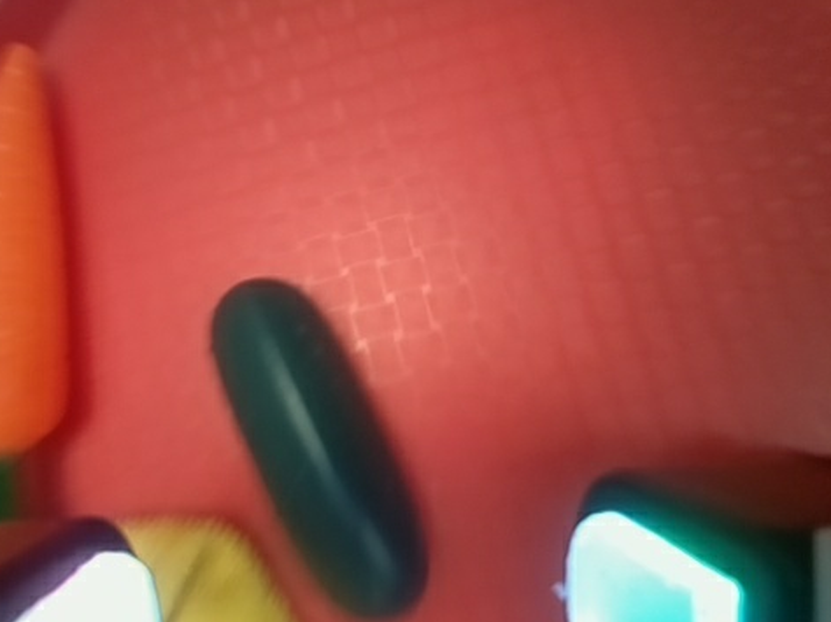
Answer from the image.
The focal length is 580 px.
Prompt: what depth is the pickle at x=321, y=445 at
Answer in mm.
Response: 109 millimetres or so.

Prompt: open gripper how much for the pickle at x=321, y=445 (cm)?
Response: Approximately 2.5 centimetres.

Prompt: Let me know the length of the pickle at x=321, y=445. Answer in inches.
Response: Estimated 2.8 inches.

